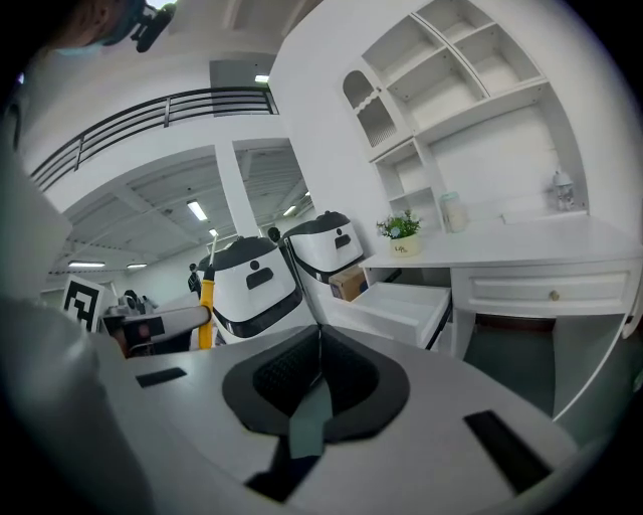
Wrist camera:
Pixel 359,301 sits 25.0 inches from the camera.
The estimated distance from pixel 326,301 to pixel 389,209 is 26.0 inches.
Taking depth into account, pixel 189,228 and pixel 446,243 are 226.3 inches apart.
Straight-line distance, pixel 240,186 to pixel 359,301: 65.4 inches.
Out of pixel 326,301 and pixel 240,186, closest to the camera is pixel 326,301.
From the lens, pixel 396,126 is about 23.5 inches away.
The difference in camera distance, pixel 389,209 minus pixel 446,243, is 13.3 inches.
